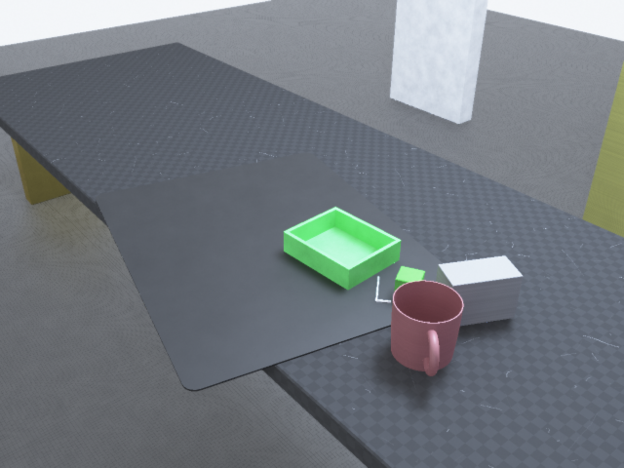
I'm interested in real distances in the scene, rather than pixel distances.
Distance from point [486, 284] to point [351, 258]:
20.3 centimetres
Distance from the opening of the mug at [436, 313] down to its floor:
6.5 centimetres
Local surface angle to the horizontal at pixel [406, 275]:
1 deg
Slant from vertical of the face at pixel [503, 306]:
0 deg
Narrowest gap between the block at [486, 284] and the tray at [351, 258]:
9.3 centimetres
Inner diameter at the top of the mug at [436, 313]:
7.3 centimetres
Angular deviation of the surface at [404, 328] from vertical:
1 deg
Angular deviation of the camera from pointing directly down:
58 deg
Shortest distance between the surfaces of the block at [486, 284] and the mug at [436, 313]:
1.1 centimetres
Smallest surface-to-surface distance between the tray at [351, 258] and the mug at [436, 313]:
9.7 centimetres
